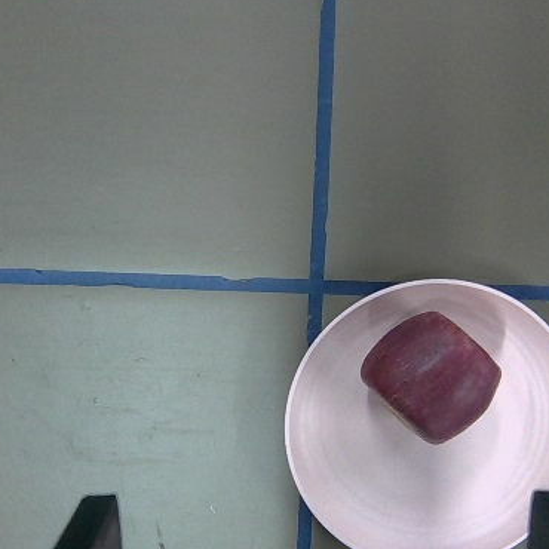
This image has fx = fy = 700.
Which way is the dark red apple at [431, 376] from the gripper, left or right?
Right
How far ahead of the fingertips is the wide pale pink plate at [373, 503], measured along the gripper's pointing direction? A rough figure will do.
Approx. 31 centimetres
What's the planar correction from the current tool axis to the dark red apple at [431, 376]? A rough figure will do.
8 centimetres right / 3 centimetres down
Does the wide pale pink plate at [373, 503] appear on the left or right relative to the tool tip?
Right
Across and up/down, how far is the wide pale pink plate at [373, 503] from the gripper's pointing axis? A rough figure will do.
5 centimetres right / 14 centimetres down
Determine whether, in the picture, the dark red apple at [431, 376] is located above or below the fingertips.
Above
